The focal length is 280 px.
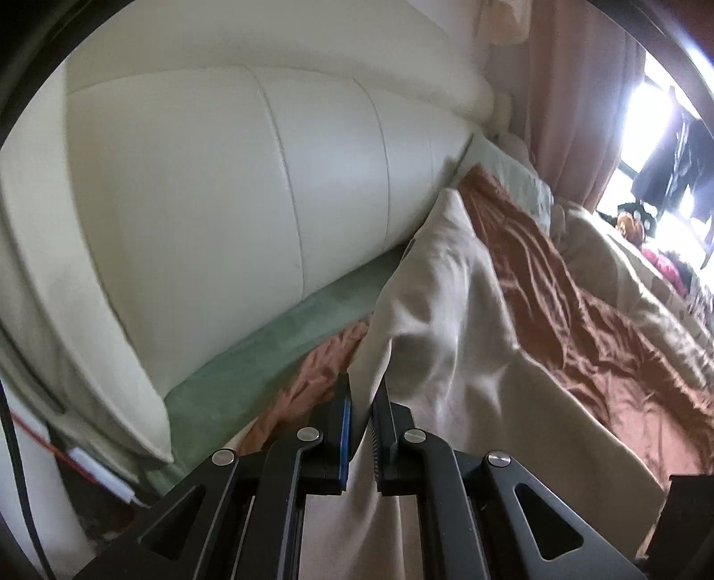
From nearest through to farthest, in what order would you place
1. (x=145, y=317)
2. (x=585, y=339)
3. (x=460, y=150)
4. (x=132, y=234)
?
(x=132, y=234)
(x=145, y=317)
(x=585, y=339)
(x=460, y=150)

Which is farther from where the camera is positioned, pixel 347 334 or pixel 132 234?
pixel 347 334

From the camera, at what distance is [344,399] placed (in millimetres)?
90

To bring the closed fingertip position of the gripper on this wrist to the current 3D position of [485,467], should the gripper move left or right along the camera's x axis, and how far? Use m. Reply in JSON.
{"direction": "right", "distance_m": 0.034}

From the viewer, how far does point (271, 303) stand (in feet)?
1.116

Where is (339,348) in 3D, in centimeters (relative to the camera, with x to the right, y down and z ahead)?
(-2.7, 6.0, 40.5)

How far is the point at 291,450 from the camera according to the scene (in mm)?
66

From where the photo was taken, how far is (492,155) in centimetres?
71.4

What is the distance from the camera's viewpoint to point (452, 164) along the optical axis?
605 millimetres

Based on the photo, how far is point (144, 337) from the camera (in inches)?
8.25

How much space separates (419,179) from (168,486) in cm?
65.1

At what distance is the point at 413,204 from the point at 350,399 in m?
0.488

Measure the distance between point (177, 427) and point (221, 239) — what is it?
0.243 meters

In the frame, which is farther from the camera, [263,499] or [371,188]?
[371,188]

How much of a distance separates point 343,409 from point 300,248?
28.0 cm

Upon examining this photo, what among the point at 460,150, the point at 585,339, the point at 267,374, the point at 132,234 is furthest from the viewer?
the point at 460,150

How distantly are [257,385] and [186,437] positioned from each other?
12.6 cm

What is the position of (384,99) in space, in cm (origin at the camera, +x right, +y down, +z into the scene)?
(4.9, -38.6, 39.8)

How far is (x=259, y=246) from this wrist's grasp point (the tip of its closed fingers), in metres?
0.213

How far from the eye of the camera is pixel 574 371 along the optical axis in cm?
46.7

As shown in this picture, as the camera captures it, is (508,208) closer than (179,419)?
No

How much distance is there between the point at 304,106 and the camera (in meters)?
0.269

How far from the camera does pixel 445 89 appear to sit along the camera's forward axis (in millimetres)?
552

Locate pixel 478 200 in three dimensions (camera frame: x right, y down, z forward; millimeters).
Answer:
(314, -283, 627)

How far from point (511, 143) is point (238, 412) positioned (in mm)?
1278

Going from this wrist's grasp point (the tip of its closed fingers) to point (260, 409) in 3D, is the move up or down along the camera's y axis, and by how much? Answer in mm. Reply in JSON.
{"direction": "down", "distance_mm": 98}

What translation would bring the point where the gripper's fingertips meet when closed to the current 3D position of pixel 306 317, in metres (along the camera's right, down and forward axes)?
(-0.085, -0.019, 0.312)
